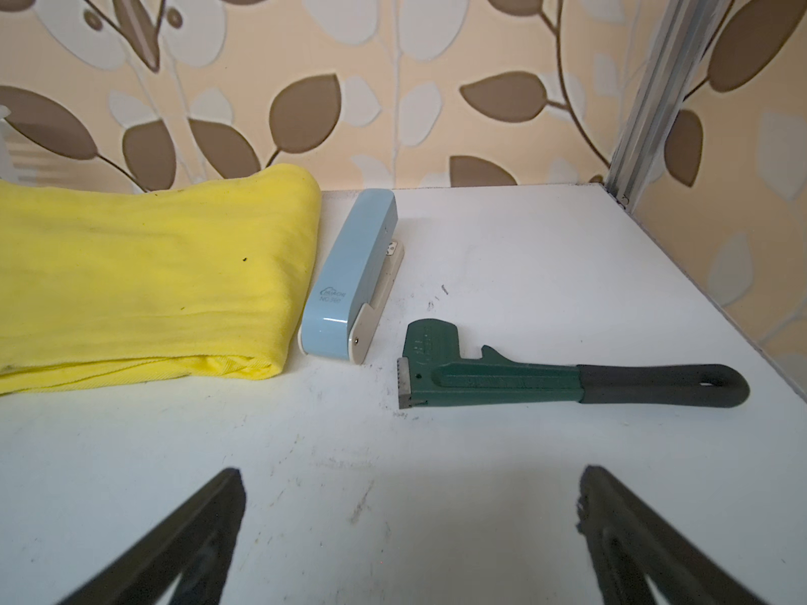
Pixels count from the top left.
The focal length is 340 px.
Measure the gap from the fingertips to the trousers at (108, 283). Use a full sentence. -> The distance separating the trousers at (108, 283) from the fingertips is 32.4 centimetres.
Checking alignment with the blue stapler at (353, 278): does the arm go left or right? Use a full sentence. -> Relative to the end effector, the blue stapler at (353, 278) falls on the left.
Looking at the image, how far left or right of the fingertips is the green wrench at (543, 379)? Use a full sentence. -> The left/right displacement of the green wrench at (543, 379) relative to the tool tip is 8.7 centimetres right.
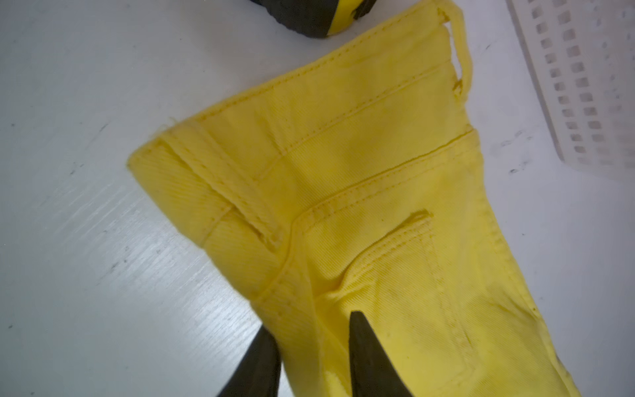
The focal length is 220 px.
Measure the gap from the fingertips to the waist at (309, 179). Use a full sentence. -> The distance separating the waist at (309, 179) from the fingertips is 7.7 centimetres.
